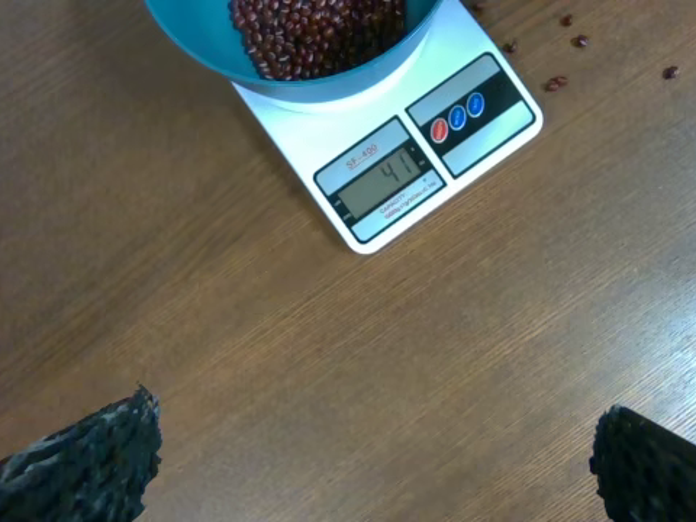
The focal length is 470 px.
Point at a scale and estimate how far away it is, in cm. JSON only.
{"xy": [389, 147], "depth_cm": 30.3}
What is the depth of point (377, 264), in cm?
31.7
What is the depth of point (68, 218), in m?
0.327
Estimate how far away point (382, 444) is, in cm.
30.6
